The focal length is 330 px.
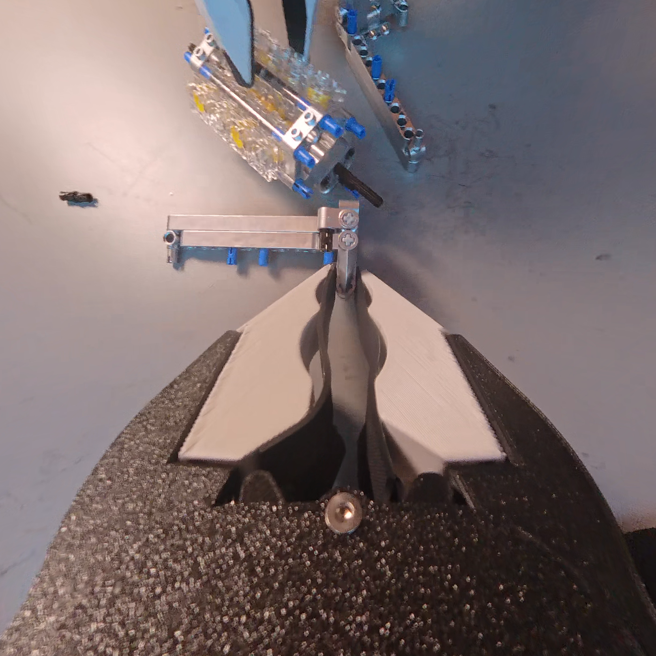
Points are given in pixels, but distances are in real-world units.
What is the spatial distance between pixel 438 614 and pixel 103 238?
0.680 feet

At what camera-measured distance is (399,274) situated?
0.157 m

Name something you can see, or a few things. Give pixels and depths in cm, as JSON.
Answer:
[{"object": "double grey beam", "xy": [247, 230], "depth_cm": 16.1}, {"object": "table", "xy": [550, 211], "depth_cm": 15.2}, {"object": "short grey connector", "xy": [346, 253], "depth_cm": 13.0}]

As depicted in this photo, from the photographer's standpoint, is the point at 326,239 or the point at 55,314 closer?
the point at 326,239

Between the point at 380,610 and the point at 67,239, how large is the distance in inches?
8.50

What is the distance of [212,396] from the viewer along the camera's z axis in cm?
8.0

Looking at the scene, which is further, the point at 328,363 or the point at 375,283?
the point at 328,363

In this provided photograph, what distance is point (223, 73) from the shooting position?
14.7 centimetres

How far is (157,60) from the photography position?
0.641ft

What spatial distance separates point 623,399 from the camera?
0.445 ft

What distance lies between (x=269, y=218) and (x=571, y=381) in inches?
6.23

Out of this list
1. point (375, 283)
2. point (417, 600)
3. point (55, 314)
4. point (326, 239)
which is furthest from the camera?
point (55, 314)

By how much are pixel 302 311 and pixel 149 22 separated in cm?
23.4

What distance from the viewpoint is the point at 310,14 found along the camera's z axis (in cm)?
12.9

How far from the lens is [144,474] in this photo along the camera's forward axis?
0.216 feet

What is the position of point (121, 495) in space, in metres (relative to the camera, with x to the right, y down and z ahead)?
(-0.036, 0.029, 0.063)

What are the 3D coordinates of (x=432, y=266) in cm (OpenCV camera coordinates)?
(5.2, -3.1, 15.6)

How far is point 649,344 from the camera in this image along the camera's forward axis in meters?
0.137
